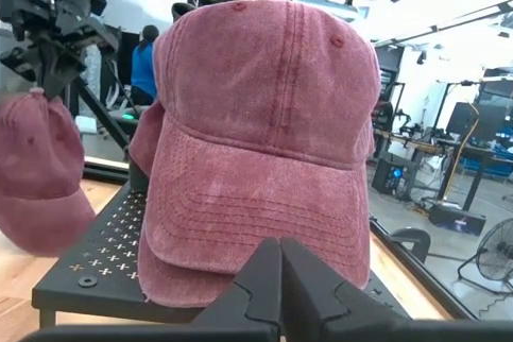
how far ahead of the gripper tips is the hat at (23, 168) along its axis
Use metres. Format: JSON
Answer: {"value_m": 0.271}
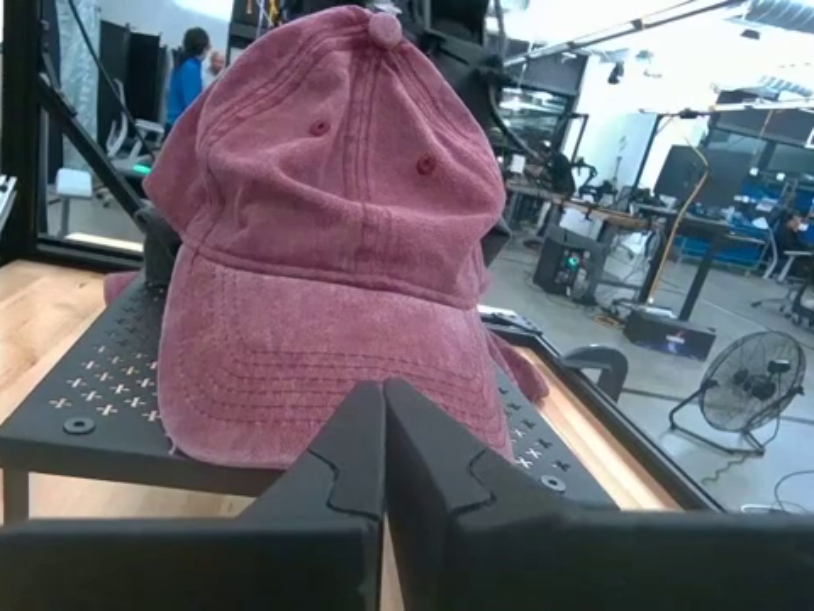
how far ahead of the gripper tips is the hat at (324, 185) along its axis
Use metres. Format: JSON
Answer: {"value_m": 0.133}
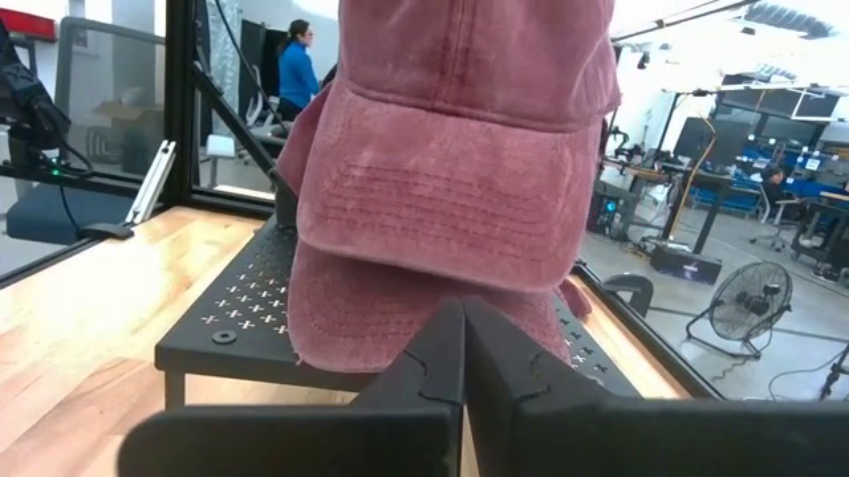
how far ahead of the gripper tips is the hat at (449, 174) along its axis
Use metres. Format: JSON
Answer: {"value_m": 0.072}
